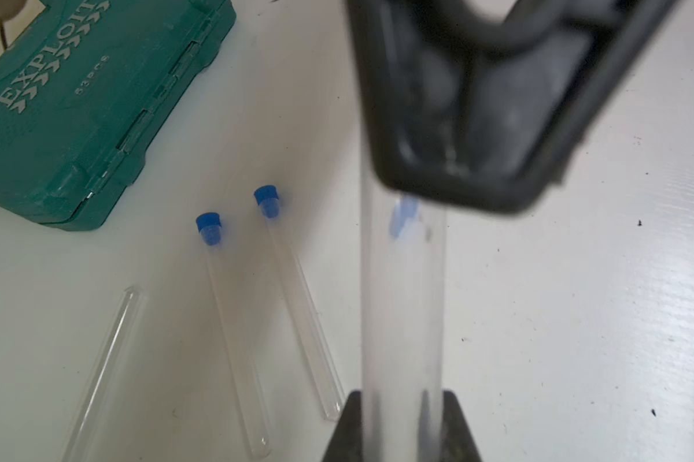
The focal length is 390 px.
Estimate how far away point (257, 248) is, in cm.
28.6
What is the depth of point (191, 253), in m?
0.293
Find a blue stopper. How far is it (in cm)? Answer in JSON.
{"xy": [266, 197], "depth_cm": 29.0}
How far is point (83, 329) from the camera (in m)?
0.282
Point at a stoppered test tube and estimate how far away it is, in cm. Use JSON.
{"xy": [247, 387], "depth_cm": 24.7}
